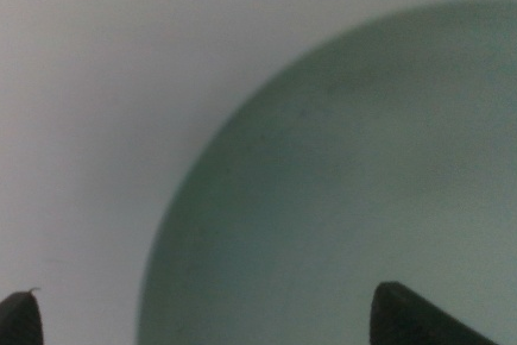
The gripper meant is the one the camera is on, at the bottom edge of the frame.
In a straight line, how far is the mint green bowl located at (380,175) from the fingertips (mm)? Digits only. 79
